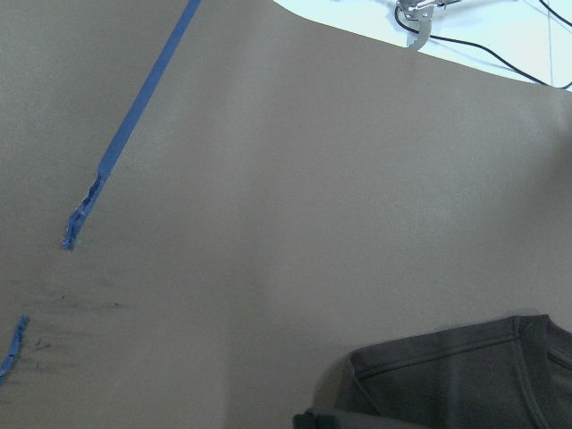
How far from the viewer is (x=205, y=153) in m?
0.303

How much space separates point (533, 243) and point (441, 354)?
11.5cm

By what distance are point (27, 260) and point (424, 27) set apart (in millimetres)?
493

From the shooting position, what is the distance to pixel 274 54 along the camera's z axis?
0.350 m

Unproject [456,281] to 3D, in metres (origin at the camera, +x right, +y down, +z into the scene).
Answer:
(0.117, 0.044, 0.285)

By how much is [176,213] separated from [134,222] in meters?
0.028

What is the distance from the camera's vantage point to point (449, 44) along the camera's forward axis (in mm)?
534

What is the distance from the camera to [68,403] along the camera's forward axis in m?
0.227

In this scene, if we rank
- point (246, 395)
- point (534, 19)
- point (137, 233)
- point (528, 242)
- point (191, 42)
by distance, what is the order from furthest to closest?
point (534, 19)
point (191, 42)
point (528, 242)
point (137, 233)
point (246, 395)

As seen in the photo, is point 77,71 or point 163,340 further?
point 77,71

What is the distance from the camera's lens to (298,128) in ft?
1.058

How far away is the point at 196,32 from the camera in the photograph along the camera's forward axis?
1.147 feet

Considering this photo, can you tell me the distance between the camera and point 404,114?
0.341 meters

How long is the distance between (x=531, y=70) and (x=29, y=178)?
1.890 ft

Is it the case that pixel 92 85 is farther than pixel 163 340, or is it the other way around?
pixel 92 85

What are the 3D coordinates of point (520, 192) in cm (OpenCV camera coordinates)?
(18.2, -1.9, 32.2)

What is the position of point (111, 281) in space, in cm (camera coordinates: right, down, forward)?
(-10.8, 4.0, 25.7)

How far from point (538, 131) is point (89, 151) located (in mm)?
357

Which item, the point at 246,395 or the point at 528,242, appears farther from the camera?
the point at 528,242

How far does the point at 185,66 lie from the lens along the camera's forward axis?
334 mm

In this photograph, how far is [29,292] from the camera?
0.248 metres

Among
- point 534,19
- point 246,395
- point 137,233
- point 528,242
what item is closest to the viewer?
point 246,395

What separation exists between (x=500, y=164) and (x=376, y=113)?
4.21 inches
